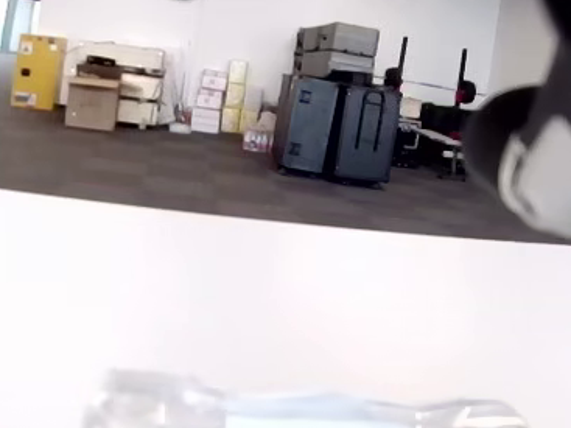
### What's the camera depth reading for the spot at (408, 425)? A rough figure will do. Spell it out.
One hundred thirty-nine millimetres

### What's the camera depth reading for the spot at (409, 251)? A rough figure will do. Spell it out.
Five hundred twenty-five millimetres

### What's the camera depth reading for the spot at (423, 276)? A rough figure will do. Spell it out.
Four hundred sixty-three millimetres

### What's the camera depth reading for the spot at (361, 248)? A rough figure will do. Spell it out.
Five hundred sixteen millimetres

### What's the camera depth reading for the spot at (268, 399)? A rough figure will do. Spell it out.
One hundred forty-five millimetres

### What's the camera depth reading for the spot at (263, 223)? A rough figure will do. Spell it out.
Five hundred forty-eight millimetres

